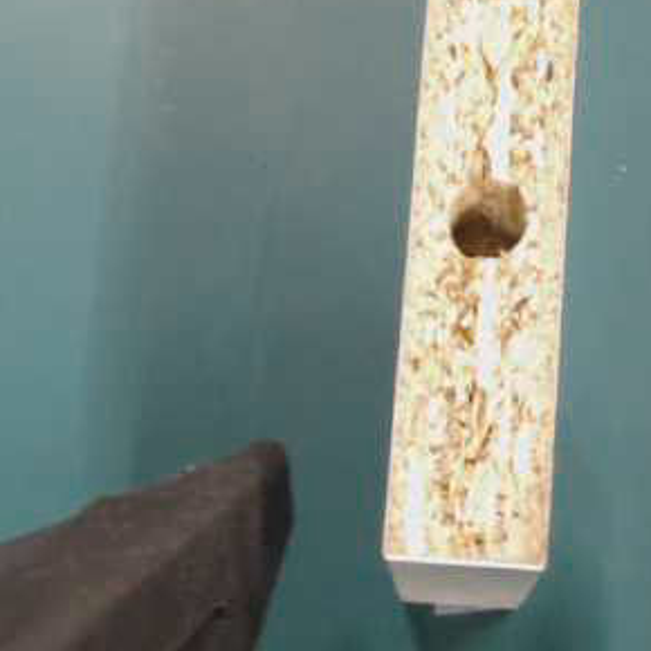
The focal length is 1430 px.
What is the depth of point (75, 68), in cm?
19.1
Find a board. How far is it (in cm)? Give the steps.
Pixel: (490, 349)
Endpoints: (407, 250), (564, 260)
Size in pixels = √((564 - 407)² + (260 - 250)²) = 157 px
Physical size ≈ 1.5 cm
Distance from the camera = focal length · physical size / size in pixels = 1430 · 1.5 / 157 = 13.7 cm
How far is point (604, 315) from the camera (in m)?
0.19
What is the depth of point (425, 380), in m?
0.13
